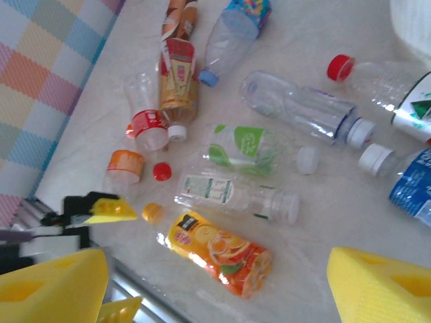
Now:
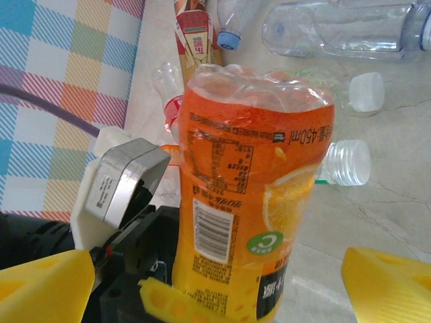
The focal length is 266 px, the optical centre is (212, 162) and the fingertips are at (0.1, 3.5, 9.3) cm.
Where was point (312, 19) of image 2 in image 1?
[282, 93]
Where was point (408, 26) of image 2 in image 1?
[342, 124]
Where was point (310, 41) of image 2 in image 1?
[275, 106]
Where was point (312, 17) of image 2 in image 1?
[283, 92]
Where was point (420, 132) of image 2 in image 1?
[333, 195]
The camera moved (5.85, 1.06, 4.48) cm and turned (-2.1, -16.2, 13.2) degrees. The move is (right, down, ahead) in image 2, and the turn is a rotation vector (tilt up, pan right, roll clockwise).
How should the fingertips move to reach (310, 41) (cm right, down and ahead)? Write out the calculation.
Same point in image 1: (275, 106)
Lens distortion: small
With the camera's turn undone = (275, 106) rotated by (2.1, 16.2, -13.2) degrees = (345, 65)
Parallax in x = 345 - 310 = 35 px
Pixels from centre = 345 - 212 = 133 px
Depth = (focal length * move right - pixels from centre * move ahead) / parallax = (266 * 5.85 - 133 * 4.48) / 35 = (1556.1 - 595.84) / 35 = 960.26 / 35 = 27.4 cm
Right of the camera ~ 10.3 cm
Down from the camera ~ -12.7 cm
From the fingertips = (right, down, depth) - fingertips = (10.3, -12.7, 27.4) - (0.1, 3.5, 9.3) = (10.2, -16.2, 18.1) cm
If I closed now, would that point be between the fingertips? no
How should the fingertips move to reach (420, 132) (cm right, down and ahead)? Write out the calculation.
Same point in image 1: (333, 195)
Lens distortion: small
With the camera's turn undone = (333, 195) rotated by (2.1, 16.2, -13.2) degrees = (444, 147)
Parallax in x = 444 - 420 = 24 px
Pixels from centre = 444 - 212 = 232 px
Depth = (focal length * move right - pixels from centre * move ahead) / parallax = (266 * 5.85 - 232 * 4.48) / 24 = (1556.1 - 1039.36) / 24 = 516.74 / 24 = 21.5 cm
Right of the camera ~ 17.0 cm
Down from the camera ~ -2.5 cm
From the fingertips = (right, down, depth) - fingertips = (17.0, -2.5, 21.5) - (0.1, 3.5, 9.3) = (16.9, -6.0, 12.2) cm
If I closed now, would that point be between the fingertips? no
